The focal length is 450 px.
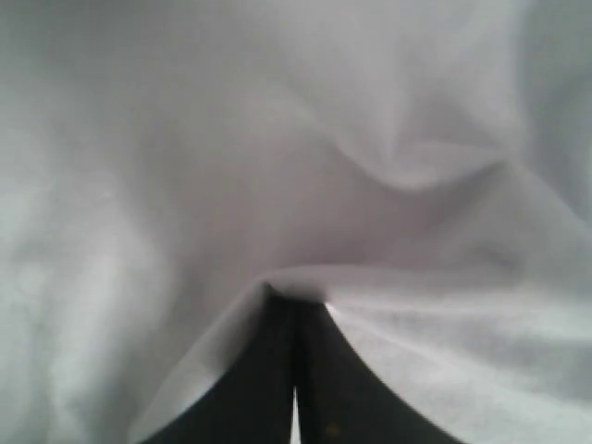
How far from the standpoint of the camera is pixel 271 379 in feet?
0.257

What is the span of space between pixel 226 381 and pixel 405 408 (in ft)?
0.097

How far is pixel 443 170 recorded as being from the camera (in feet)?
0.381

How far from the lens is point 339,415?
2.65 inches

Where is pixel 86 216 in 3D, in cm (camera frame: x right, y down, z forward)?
(-5.7, 0.3, 12.6)

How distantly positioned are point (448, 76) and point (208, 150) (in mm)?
64

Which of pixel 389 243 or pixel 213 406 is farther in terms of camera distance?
pixel 389 243

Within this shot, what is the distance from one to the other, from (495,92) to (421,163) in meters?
0.024

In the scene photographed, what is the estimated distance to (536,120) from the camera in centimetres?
11.2

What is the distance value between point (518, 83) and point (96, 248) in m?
0.117

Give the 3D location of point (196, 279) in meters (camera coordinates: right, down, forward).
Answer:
(-0.027, 0.021, 0.127)

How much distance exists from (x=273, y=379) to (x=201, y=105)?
0.073 metres

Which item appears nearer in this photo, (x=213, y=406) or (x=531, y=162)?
(x=213, y=406)

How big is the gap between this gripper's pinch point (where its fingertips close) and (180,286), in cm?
3.3

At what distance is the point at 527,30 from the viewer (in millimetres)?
110

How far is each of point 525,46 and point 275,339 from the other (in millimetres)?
90

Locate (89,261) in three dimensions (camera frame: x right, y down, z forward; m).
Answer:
(-0.057, 0.015, 0.127)

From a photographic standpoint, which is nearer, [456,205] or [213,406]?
[213,406]

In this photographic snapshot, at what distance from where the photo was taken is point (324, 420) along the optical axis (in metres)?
0.066

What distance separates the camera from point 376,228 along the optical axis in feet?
0.392

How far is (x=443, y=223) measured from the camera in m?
0.118

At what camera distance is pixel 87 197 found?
4.97 inches

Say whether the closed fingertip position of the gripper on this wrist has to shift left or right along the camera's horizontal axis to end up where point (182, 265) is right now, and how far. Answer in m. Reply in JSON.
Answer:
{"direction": "left", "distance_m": 0.031}

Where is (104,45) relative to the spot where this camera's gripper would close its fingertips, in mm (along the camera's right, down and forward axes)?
(-49, -74, 0)
